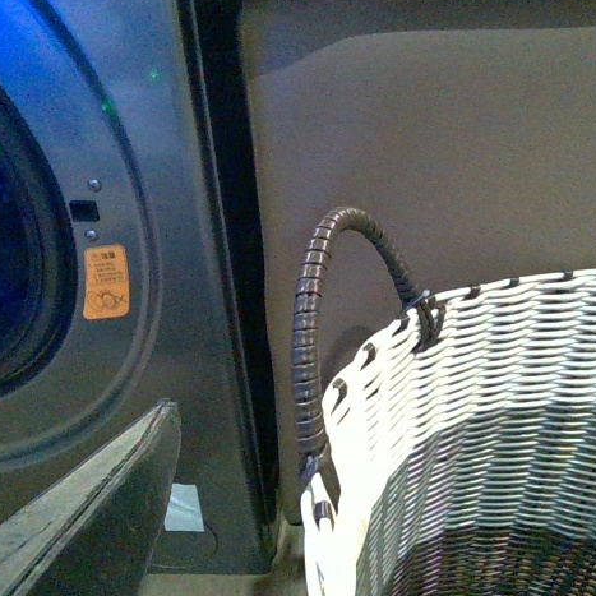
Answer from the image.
Teleop check — nudging the hand 330 millimeters forward, would it still be short of the dark handle located at (345,218)? (Y/N)

N

Teleop check — nudging the hand 100 millimeters forward, would it still be short of the woven basket located at (453,474)? (Y/N)

Y

Teleop check — nudging the hand 100 millimeters forward, would it still be short of the washing machine located at (84,305)? (Y/N)

Y

How much should the claw move across and up or down to aim at the woven basket located at (453,474)? (in millimetres)

right 90 millimeters, down 272 millimeters

Estimate how far the dark handle located at (345,218) sits to the left or right of the gripper tips. (in millimetres)

left 4 millimeters

